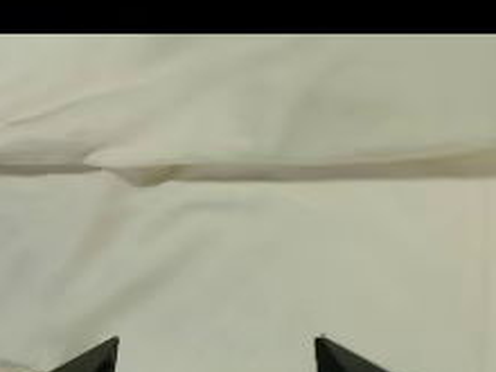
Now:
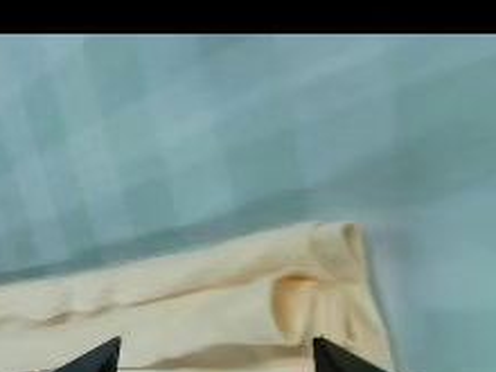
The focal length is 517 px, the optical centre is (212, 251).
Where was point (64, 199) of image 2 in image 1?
out of view
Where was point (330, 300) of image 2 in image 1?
out of view
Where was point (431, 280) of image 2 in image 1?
out of view
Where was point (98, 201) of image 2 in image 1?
out of view
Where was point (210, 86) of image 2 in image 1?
out of view
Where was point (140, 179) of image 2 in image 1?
out of view
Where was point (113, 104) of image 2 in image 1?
out of view
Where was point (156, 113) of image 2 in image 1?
out of view
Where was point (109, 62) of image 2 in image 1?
out of view
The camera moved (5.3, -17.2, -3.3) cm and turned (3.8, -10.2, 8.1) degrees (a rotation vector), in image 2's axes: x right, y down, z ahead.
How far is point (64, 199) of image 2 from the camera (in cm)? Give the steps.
Match in image 1: out of view, so can't triangulate
Depth: about 33.5 cm
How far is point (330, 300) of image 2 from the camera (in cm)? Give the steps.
Match in image 1: out of view, so can't triangulate
Depth: about 21.3 cm
